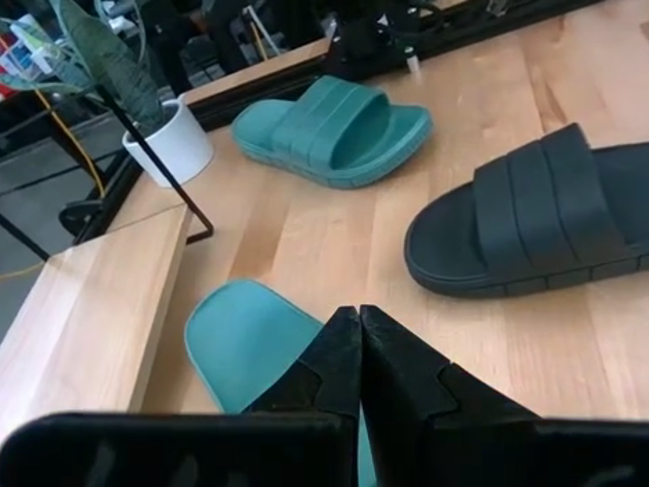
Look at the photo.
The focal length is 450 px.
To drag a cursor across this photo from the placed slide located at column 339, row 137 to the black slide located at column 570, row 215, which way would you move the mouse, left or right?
right
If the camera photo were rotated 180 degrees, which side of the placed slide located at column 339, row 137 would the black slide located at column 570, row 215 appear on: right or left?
left
